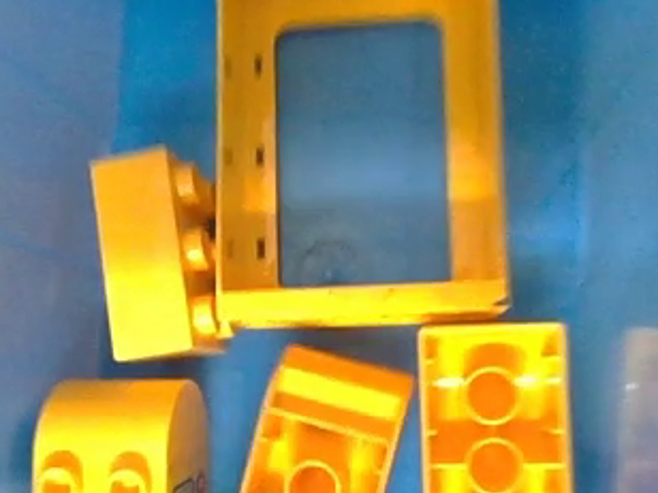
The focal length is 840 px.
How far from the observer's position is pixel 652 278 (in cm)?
16.6

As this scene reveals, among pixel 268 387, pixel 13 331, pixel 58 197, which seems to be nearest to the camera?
pixel 13 331

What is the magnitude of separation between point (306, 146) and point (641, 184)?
3.45 inches

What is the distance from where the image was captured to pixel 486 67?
205 mm

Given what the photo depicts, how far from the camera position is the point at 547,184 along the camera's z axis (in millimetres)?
219

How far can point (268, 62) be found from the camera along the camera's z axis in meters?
0.23

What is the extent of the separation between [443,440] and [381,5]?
11.4 centimetres

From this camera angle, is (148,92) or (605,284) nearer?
(605,284)

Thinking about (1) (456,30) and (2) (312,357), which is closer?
(2) (312,357)

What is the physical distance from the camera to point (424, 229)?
0.22 m

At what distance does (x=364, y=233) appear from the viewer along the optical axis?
0.22m

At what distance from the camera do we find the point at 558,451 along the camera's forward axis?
187mm

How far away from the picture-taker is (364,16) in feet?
0.75

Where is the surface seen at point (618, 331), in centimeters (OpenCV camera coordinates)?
(6.4, 1.9, 18.8)

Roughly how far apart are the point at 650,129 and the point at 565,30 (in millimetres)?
64

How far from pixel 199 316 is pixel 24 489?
0.06 meters

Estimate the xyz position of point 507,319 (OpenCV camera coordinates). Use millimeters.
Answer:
(45, 19, 214)

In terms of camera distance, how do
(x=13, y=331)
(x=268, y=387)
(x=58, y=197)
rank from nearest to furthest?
(x=13, y=331), (x=58, y=197), (x=268, y=387)

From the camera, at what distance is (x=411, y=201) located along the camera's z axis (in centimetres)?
22.0

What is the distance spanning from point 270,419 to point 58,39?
0.333 feet

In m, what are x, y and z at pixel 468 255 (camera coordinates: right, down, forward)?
(0.035, 0.002, 0.212)

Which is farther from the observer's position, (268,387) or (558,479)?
(268,387)

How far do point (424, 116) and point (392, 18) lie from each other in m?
0.03
